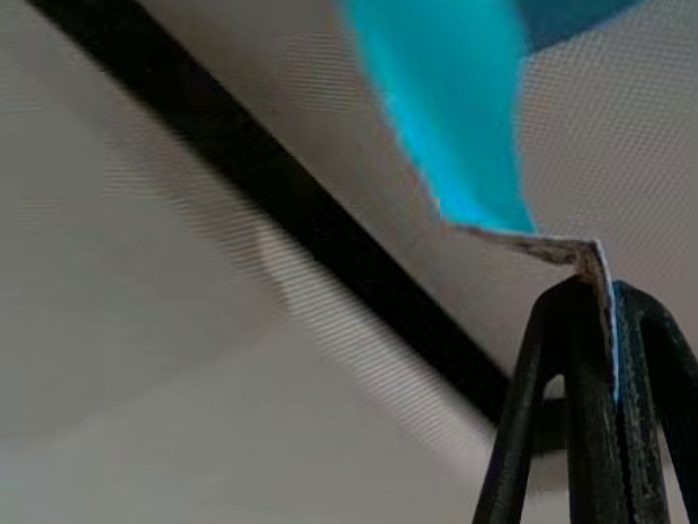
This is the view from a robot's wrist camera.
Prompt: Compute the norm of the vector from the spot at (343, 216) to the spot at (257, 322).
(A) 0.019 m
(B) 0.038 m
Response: (B) 0.038 m

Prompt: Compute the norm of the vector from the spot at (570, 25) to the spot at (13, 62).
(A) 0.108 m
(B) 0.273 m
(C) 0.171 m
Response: (A) 0.108 m

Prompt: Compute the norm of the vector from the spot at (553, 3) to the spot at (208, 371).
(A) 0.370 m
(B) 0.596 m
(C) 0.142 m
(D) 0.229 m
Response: (C) 0.142 m

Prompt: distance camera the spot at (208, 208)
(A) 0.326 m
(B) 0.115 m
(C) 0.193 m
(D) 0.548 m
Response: (C) 0.193 m

